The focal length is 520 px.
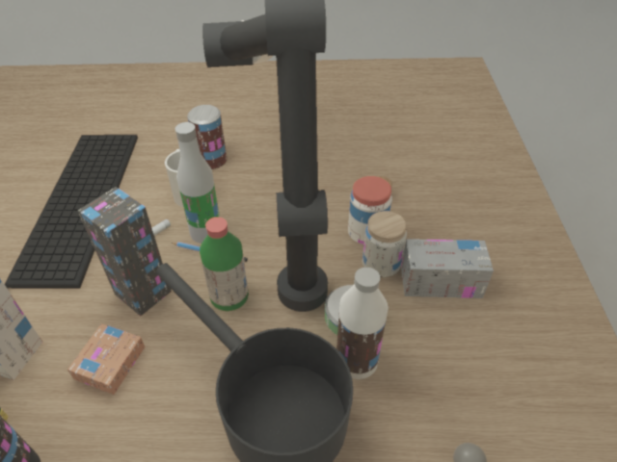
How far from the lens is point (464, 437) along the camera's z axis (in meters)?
0.693

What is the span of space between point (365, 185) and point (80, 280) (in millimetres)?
510

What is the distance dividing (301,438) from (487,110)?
888 mm

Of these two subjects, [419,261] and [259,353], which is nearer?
[259,353]

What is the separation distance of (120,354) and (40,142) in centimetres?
65.7

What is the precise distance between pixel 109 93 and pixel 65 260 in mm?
586

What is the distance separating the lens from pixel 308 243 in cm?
73.9

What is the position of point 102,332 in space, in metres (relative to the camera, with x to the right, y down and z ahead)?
(-0.311, 0.154, 0.767)

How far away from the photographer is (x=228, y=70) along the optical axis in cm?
137.5

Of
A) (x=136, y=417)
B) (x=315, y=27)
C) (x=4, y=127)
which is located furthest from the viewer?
(x=4, y=127)

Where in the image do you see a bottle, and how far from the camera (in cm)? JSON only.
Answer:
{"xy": [224, 267], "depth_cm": 75.3}

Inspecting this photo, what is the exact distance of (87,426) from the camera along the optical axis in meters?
0.695

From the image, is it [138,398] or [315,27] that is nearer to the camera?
[315,27]

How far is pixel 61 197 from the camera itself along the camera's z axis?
99.7 centimetres

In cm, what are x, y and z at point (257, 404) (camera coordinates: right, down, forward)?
(-7.0, 24.2, 71.6)

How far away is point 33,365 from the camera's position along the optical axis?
759 millimetres

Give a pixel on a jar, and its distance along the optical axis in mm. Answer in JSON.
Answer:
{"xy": [385, 243], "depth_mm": 821}

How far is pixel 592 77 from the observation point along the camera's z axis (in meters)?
2.511

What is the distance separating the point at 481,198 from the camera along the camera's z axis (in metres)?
1.018
